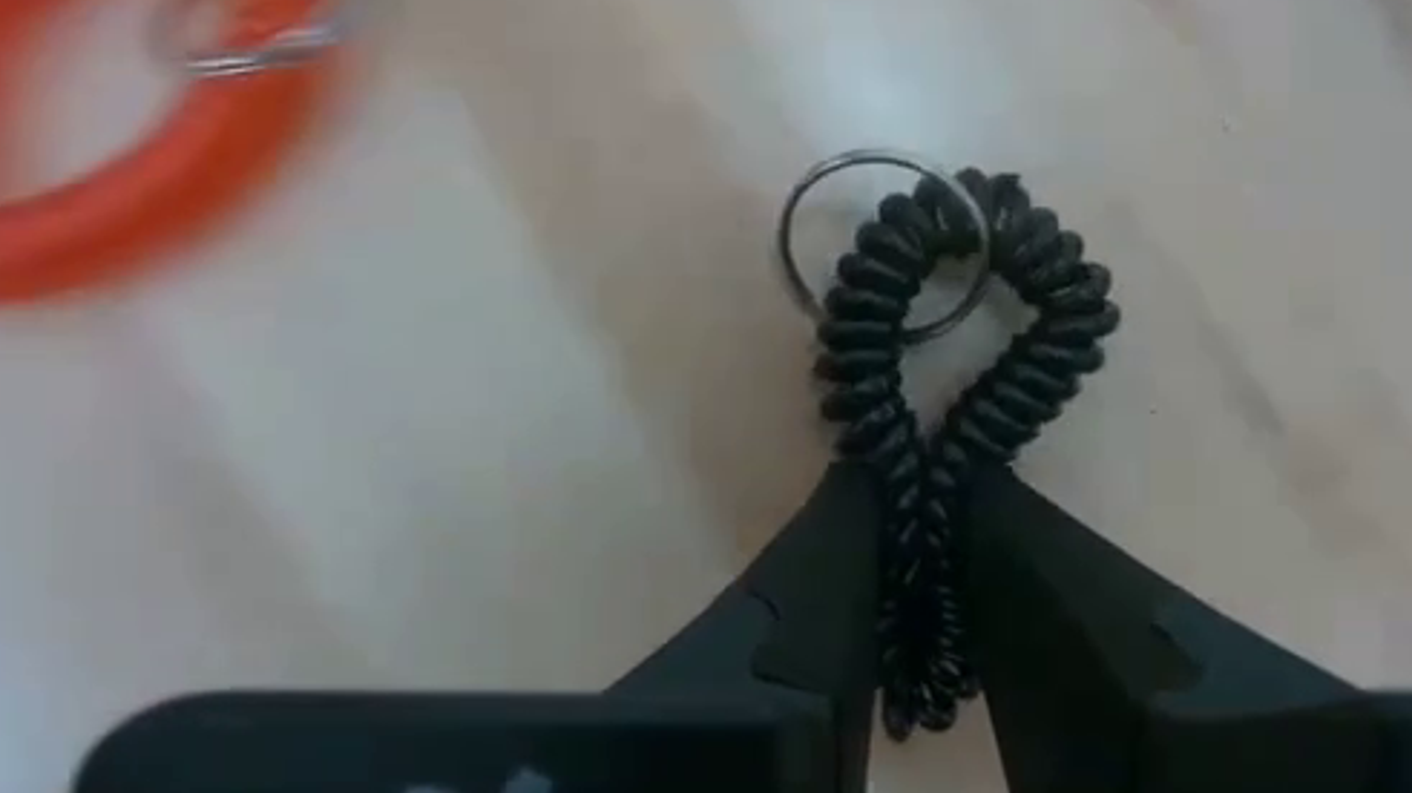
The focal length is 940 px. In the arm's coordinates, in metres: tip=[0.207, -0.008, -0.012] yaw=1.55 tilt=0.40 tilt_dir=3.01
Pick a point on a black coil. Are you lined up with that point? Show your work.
Black coil: at (921, 466)
Spot straight below the gripper: (922, 497)
Error right in the picture ≈ 0.000 m
Error up in the picture ≈ 0.004 m
Picture right, in the arm's axes = (cos(yaw), sin(yaw)) = (cos(1.55), sin(1.55)) = (0.021, 1.000)
Picture up, in the arm's axes = (-sin(yaw), cos(yaw)) = (-1.000, 0.021)
Move = error right · picture right + error up · picture up = 0.000 · (0.021, 1.000) + 0.004 · (-1.000, 0.021) = (-0.004, 0.000) m
Target = tip + move = (0.207, -0.008) + (-0.004, 0.000) = (0.203, -0.008) m
Length of the move = √((-0.004)² + 0.000²) = 0.004 m
Lined up (within 0.02 m)? 0.004 < 0.02, so yes
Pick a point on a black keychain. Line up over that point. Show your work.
Black keychain: at (933, 590)
Spot straight below the gripper: (922, 497)
Error right in the picture ≈ 0.001 m
Error up in the picture ≈ -0.010 m
Picture right, in the arm's axes = (cos(yaw), sin(yaw)) = (cos(1.55), sin(1.55)) = (0.021, 1.000)
Picture up, in the arm's axes = (-sin(yaw), cos(yaw)) = (-1.000, 0.021)
Move = error right · picture right + error up · picture up = 0.001 · (0.021, 1.000) + (-0.010) · (-1.000, 0.021) = (0.010, 0.001) m
Target = tip + move = (0.207, -0.008) + (0.010, 0.001) = (0.217, -0.007) m
Length of the move = √(0.010² + 0.001²) = 0.010 m
Lined up before moving (within 0.02 m)? 0.010 < 0.02, so yes
